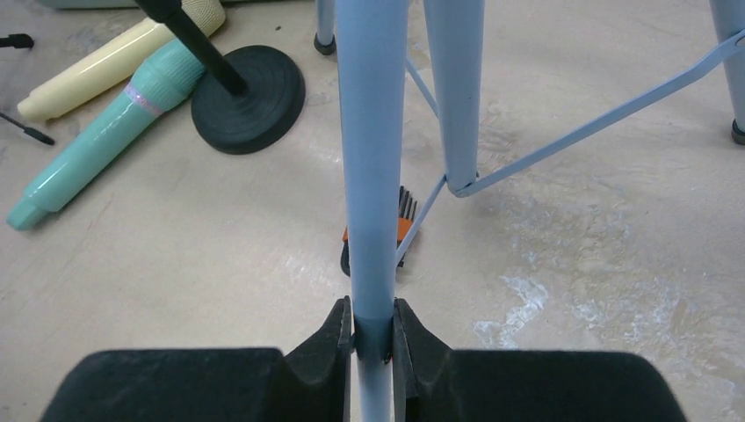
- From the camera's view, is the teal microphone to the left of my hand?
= Yes
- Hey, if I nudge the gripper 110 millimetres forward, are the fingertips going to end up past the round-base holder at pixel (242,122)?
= No
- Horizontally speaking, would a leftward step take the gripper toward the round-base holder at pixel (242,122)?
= Yes
